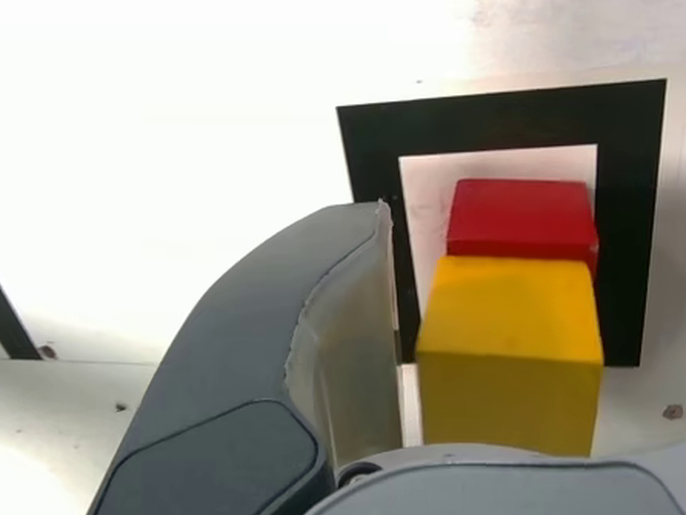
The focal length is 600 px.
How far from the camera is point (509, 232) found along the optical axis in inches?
6.40

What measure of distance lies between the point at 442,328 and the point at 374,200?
0.077 metres

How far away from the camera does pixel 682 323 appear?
20.1cm

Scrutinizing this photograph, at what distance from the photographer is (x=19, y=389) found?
12.38 inches

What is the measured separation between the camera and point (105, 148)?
0.733 feet

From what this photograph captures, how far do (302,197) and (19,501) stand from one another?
30.0 cm

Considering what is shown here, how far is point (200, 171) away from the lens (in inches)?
8.58

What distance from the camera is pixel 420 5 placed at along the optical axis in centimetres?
17.0

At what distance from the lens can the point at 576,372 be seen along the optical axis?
127 millimetres

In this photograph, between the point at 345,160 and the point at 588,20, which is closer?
the point at 588,20

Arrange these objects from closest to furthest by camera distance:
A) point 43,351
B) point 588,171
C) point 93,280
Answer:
point 588,171
point 93,280
point 43,351

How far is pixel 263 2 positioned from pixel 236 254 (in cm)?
9.3

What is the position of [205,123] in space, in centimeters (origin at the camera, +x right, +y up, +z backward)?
(-4.6, 4.5, -20.8)

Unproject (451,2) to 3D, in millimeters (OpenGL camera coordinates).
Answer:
(31, 72, -168)

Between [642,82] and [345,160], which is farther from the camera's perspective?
[345,160]

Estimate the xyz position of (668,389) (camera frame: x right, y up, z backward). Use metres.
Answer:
(0.122, -0.050, -0.216)

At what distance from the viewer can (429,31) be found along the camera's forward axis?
173 mm

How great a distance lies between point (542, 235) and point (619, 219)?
0.045m

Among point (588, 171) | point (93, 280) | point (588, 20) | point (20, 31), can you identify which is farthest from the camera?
point (93, 280)

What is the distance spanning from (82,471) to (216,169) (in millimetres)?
220

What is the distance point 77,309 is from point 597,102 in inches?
8.93

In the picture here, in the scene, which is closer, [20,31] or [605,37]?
[605,37]

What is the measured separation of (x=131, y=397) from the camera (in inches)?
11.62
